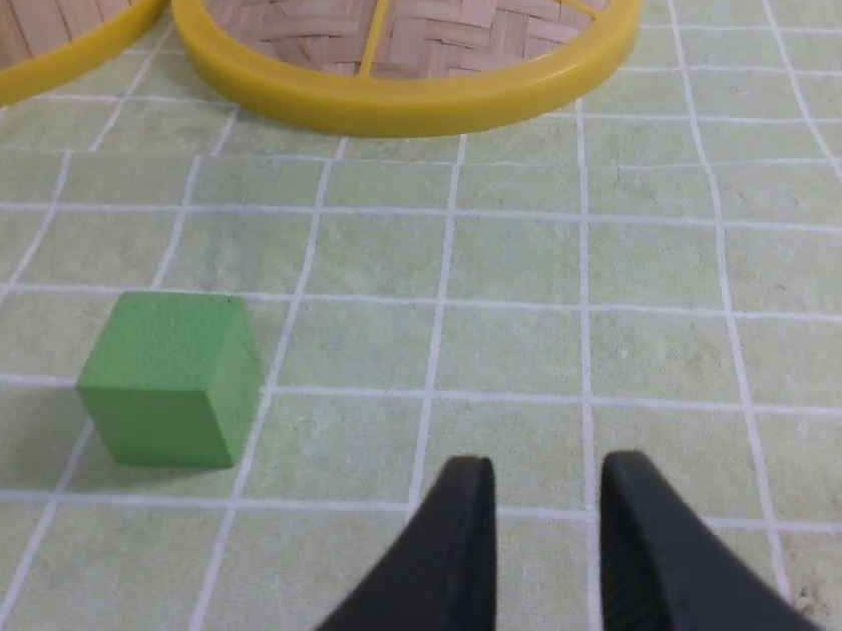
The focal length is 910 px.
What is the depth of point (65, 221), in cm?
33.2
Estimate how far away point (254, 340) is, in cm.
29.2
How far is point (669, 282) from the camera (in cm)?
31.0
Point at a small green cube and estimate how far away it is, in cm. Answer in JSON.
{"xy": [168, 375], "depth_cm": 23.5}
